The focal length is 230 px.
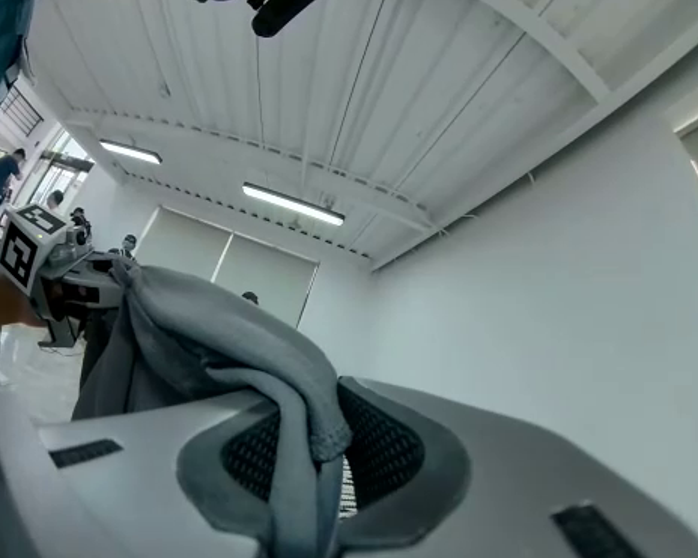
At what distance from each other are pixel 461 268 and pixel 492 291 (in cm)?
48.3

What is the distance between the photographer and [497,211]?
1.693 m

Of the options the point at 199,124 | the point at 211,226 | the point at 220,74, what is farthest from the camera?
the point at 211,226

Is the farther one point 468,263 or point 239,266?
point 239,266

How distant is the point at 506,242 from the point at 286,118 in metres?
2.038

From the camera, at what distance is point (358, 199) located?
2206mm

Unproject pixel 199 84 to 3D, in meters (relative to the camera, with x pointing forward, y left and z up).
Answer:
(1.306, 1.260, 1.669)

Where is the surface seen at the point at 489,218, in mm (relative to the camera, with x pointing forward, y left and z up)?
(1770, -1229, 510)

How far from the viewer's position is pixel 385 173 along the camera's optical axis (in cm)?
201.8

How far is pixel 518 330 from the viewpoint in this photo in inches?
47.41

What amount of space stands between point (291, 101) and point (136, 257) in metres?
4.062

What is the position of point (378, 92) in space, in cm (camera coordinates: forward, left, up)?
(126.3, -22.1, 126.5)

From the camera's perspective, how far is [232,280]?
3683 millimetres

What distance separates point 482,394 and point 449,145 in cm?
178.0

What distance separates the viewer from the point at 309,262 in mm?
4076

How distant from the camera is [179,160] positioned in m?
2.456

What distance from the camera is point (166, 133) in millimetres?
1761

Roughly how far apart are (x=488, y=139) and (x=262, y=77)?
1.723 meters

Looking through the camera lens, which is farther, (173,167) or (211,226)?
(211,226)

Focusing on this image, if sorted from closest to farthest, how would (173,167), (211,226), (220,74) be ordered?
(220,74) → (173,167) → (211,226)

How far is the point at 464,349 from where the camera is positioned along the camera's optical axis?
1601 mm

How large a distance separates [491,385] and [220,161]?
11.451 feet

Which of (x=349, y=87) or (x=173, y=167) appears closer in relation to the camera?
(x=349, y=87)
